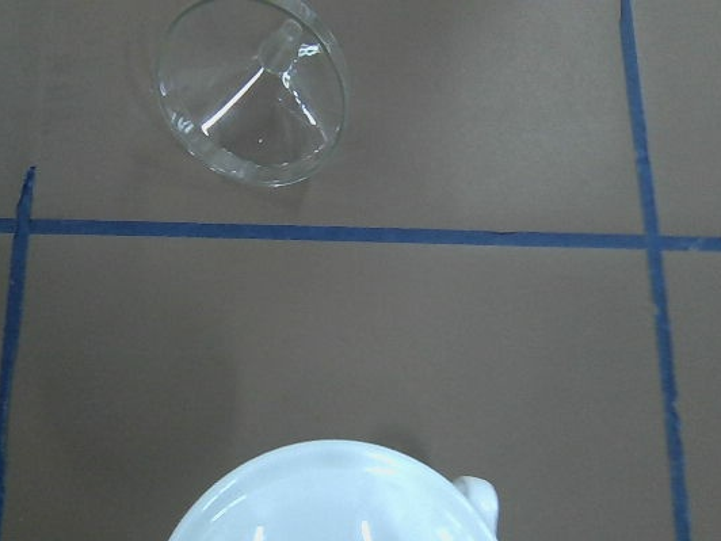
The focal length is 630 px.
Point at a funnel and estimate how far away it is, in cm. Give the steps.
Location: (251, 71)
Opposite edges: (157, 92), (346, 92)
Size in the image = 346 − 157 = 189 px
True size ≈ 12.5 cm
Depth = focal length × true size ÷ size in the image = 630 × 12.5 ÷ 189 = 41.7 cm
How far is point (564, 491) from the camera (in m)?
0.37
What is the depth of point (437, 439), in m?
0.38
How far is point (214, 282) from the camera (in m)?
0.39
